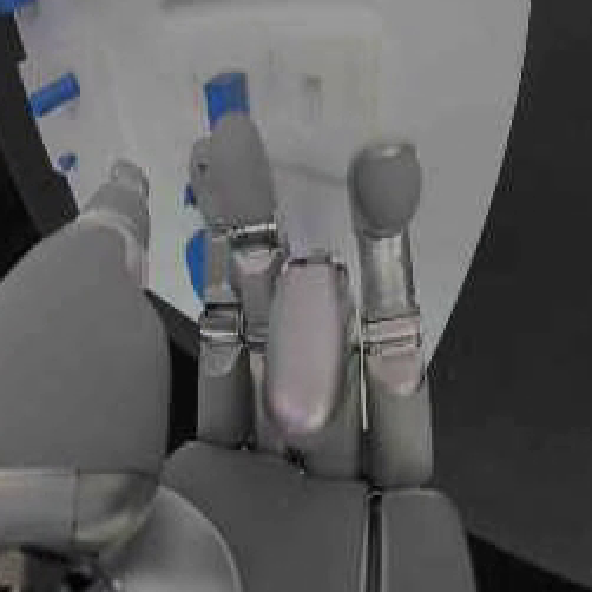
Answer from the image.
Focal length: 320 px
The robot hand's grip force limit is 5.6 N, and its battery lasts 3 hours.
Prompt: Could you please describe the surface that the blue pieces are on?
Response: A pale surface with a curved edge

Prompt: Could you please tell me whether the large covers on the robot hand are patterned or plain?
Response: Plain, without a pattern

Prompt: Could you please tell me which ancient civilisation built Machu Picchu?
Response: The Inca

Prompt: I want to know how far the surface at [149, 69] is from the camera.
Response: approximately 15.3cm

Prompt: What depth does the camera see the point at [227, 95] at?
Response: approximately 11.9cm

Prompt: The surface at [57, 116] is how far from the camera?
Response: approximately 20.7cm

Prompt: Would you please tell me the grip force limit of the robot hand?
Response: 5.6 N

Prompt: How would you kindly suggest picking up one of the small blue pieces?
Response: Gently, with the fingertips

